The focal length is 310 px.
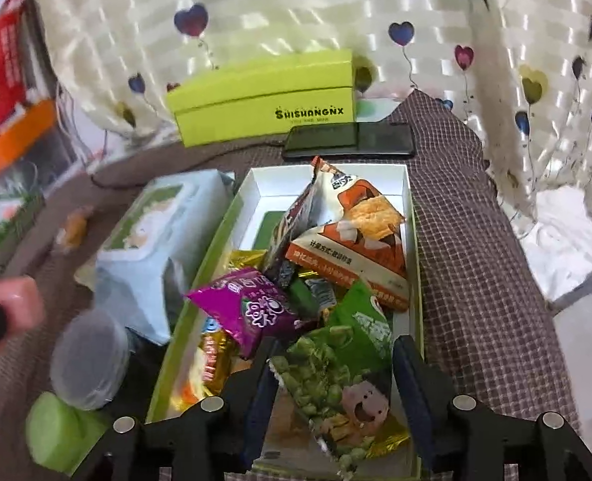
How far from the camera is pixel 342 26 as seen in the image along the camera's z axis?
421 millimetres

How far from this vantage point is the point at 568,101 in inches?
13.23

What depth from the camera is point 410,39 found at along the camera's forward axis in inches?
16.24

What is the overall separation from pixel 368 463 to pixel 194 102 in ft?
1.539

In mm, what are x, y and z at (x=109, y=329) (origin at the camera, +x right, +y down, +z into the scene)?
(-119, 52, 162)

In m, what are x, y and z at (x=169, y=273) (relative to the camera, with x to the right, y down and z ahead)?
(-0.087, 0.021, 0.197)

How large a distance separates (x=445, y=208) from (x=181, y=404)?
26.9 centimetres

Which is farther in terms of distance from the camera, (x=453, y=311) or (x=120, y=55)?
(x=120, y=55)

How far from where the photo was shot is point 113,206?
38.1 cm

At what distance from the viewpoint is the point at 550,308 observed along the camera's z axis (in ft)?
1.393

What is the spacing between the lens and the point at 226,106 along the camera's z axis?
41.0 cm

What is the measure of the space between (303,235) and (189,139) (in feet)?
1.194

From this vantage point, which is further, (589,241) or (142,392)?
(589,241)

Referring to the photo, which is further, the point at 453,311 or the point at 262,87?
the point at 262,87

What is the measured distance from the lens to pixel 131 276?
0.197 metres

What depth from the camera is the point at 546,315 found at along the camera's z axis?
165 millimetres

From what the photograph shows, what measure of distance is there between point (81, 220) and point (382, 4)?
1.816 ft

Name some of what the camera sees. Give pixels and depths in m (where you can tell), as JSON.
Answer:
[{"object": "snack box", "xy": [412, 244], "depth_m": 0.196}, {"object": "orange cracker bag", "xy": [361, 249], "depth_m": 0.183}, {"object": "green pea bag", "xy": [340, 374]}, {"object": "purple packet", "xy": [250, 309], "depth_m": 0.164}]
